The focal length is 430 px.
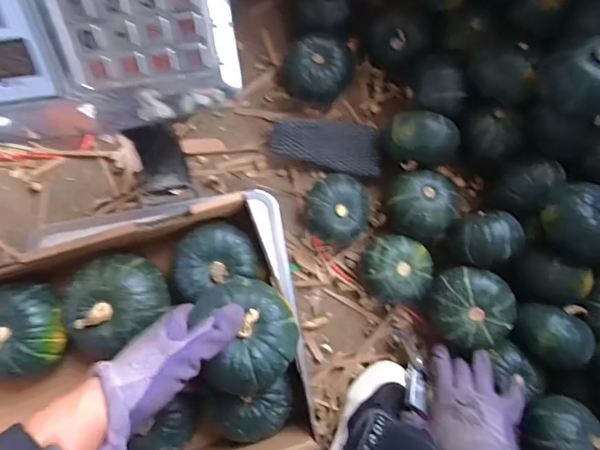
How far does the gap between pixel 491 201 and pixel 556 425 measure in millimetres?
278

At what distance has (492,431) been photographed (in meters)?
0.467

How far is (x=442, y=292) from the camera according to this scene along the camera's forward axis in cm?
54.1

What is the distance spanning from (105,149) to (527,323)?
60.5 centimetres

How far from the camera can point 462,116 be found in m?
0.551

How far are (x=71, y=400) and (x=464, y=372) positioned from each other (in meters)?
0.437

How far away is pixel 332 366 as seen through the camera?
59.0 centimetres

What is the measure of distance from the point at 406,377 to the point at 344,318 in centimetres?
10.8

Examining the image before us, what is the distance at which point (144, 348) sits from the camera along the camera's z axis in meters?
0.337

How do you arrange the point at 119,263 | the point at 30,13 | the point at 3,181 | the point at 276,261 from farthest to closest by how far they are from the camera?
the point at 3,181, the point at 276,261, the point at 119,263, the point at 30,13

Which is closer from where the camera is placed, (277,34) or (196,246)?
(196,246)

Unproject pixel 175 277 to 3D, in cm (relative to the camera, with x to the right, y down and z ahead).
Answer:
(-12.9, 5.5, 45.0)

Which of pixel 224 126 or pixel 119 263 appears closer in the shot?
pixel 119 263

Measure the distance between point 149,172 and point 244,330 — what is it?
29.8cm

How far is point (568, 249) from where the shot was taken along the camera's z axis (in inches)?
19.72

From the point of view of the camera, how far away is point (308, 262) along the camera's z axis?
0.592 metres

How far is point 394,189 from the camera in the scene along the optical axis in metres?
0.575

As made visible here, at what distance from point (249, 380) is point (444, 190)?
343 millimetres

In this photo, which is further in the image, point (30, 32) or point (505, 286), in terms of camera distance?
point (505, 286)

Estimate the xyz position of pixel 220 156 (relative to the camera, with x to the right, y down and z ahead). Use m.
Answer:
(-0.113, -0.098, 0.612)

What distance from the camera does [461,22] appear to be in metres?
0.574

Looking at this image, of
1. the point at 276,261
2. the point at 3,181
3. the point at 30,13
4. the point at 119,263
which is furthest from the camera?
the point at 3,181

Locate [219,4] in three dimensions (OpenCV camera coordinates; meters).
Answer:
(-0.054, -0.147, 0.287)
